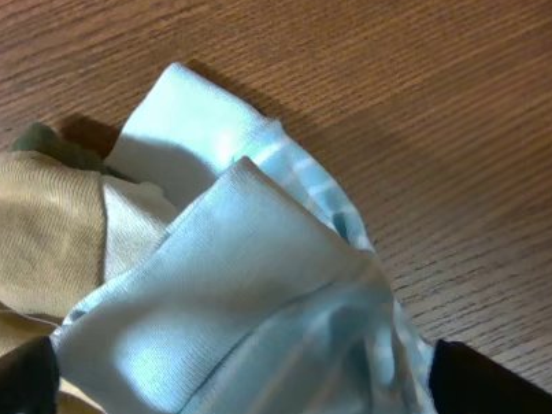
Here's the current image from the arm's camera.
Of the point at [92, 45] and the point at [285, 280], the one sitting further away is the point at [92, 45].
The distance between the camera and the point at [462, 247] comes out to 15.6 centimetres.
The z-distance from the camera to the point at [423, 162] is 15.2 centimetres.
